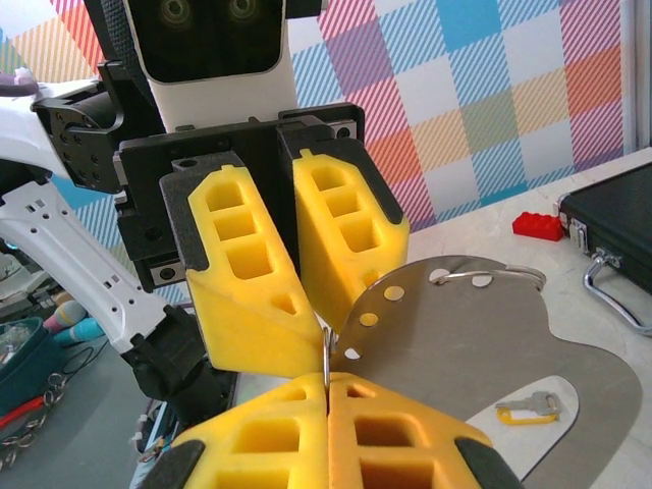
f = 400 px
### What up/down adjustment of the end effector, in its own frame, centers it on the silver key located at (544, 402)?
Down: 21.4 centimetres.

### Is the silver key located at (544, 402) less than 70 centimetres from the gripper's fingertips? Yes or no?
Yes.

